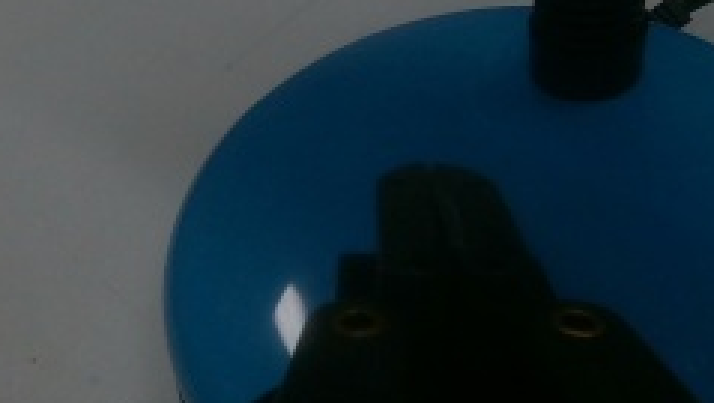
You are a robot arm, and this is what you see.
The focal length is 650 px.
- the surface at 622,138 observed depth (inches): 5.1
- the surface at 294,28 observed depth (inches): 8.9
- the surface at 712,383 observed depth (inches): 3.7
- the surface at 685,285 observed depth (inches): 4.1
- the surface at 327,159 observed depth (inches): 5.5
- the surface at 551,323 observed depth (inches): 2.7
